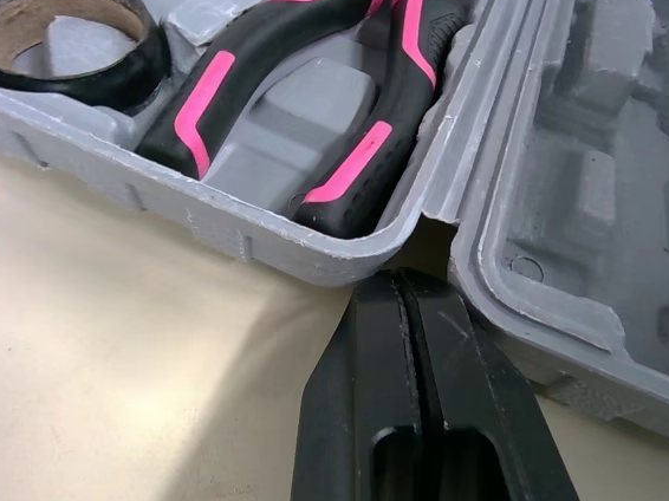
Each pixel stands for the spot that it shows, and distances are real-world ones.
Straight-line distance, the spot at pixel 285,91 to the spot at pixel 222,379: 0.067 metres.
Straight-line distance, the spot at pixel 637,144 to the spot at pixel 56,427: 0.150 metres.
Straight-line distance, the spot at pixel 453,278 to the spot at pixel 421,179: 0.020 metres.
Along the camera's viewing axis, the spot at pixel 589,255 is 0.100 metres out.
The camera is separated from the spot at pixel 637,144 by 0.125 metres.
The estimated depth of the spot at pixel 421,179 from the camera is 0.085 metres.
From where the picture was taken, the spot at pixel 453,278 is about 0.076 metres away.
Looking at the spot at pixel 56,427 and the spot at pixel 285,91, the camera sits closer to the spot at pixel 56,427.
